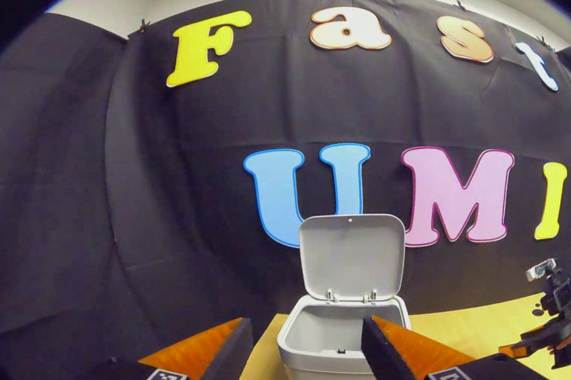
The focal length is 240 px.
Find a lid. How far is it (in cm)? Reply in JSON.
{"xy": [352, 244], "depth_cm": 44.5}
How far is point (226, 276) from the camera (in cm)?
77.2
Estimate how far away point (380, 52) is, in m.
0.51
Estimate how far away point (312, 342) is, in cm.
50.0
